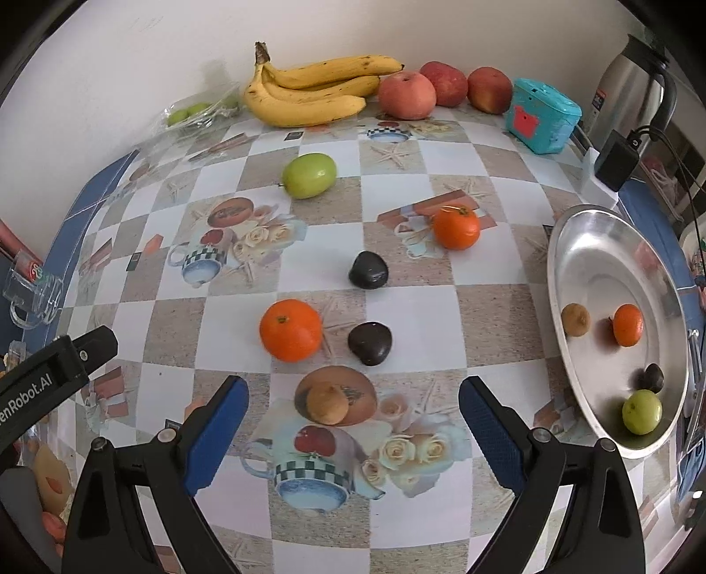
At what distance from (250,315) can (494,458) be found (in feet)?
0.595

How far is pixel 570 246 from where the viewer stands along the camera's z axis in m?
0.183

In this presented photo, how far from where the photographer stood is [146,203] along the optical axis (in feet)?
0.884

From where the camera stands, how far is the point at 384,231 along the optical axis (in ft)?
0.700

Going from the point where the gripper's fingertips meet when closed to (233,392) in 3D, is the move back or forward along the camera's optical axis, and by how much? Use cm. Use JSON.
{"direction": "back", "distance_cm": 3.4}

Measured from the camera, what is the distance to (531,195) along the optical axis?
21.9cm

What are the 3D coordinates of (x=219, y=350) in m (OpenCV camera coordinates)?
(-0.099, 0.036, 0.185)

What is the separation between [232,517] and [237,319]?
152mm

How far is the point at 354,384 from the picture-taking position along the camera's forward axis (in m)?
0.169

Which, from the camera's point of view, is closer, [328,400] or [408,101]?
[328,400]

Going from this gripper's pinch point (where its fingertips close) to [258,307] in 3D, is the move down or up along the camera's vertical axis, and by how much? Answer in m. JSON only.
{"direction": "up", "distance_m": 0.034}

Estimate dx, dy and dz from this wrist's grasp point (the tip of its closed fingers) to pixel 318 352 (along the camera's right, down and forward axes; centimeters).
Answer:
(-2.3, -0.4, 5.1)

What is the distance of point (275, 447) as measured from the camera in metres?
0.154

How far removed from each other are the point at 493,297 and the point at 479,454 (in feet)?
0.369

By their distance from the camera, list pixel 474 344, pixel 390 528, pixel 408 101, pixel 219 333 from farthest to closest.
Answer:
pixel 408 101, pixel 219 333, pixel 474 344, pixel 390 528

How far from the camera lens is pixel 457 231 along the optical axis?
0.179 m

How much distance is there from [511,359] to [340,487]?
143mm

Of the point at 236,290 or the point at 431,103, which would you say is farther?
the point at 431,103

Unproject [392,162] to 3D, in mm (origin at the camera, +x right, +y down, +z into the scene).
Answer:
(41, -143, 246)

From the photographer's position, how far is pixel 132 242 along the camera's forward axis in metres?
0.248

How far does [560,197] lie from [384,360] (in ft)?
0.873

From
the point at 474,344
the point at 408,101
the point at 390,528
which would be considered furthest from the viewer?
the point at 408,101

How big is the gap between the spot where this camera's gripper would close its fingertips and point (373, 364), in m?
0.035

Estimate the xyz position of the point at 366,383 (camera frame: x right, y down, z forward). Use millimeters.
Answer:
(9, 51, 169)

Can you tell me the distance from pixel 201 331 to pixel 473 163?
30.7 cm

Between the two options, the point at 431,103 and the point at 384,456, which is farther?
the point at 431,103

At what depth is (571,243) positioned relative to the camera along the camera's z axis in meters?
0.183
